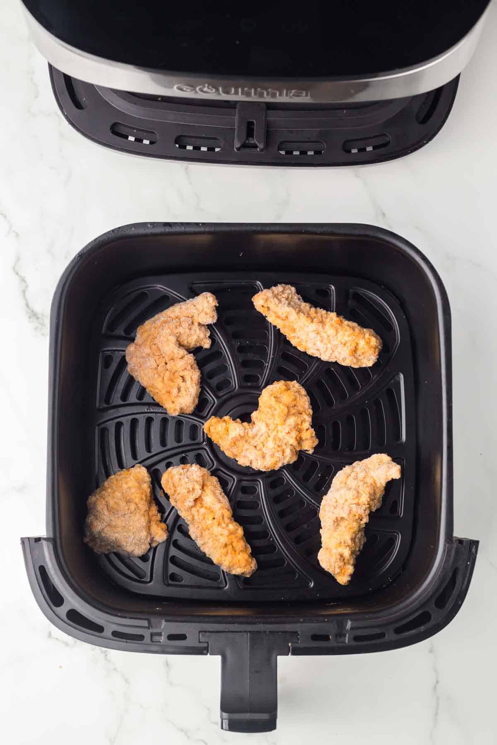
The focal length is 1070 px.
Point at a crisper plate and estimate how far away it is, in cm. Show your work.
Position in the image: (237, 392)
Endpoints: (159, 276), (360, 594)
Size in the image = √((360 - 159)² + (594 - 276)²) = 376 px
True size ≈ 26.2 cm
Distance from the camera = focal length × true size / size in the image = 1070 × 26.2 / 376 = 74.6 cm
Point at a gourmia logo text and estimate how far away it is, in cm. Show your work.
Position in the image: (242, 92)
Endpoints: (174, 87), (307, 94)
Size in the image = √((307 - 174)² + (94 - 87)²) = 133 px
True size ≈ 7.7 cm
Distance from the camera = focal length × true size / size in the image = 1070 × 7.7 / 133 = 61.9 cm
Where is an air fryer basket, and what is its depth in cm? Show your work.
Position in the image: (261, 503)
Endpoints: (238, 228), (272, 727)
Size in the image = √((272 - 238)² + (727 - 228)²) = 500 px
True size ≈ 34.2 cm
Distance from the camera = focal length × true size / size in the image = 1070 × 34.2 / 500 = 73.2 cm
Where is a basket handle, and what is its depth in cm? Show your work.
Position in the image: (249, 676)
Endpoints: (249, 631), (249, 731)
Size in the image = 731 - 631 = 100 px
True size ≈ 6.1 cm
Distance from the camera = focal length × true size / size in the image = 1070 × 6.1 / 100 = 65.3 cm
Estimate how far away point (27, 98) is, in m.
0.77
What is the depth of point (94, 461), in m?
0.74
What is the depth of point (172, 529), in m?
0.74
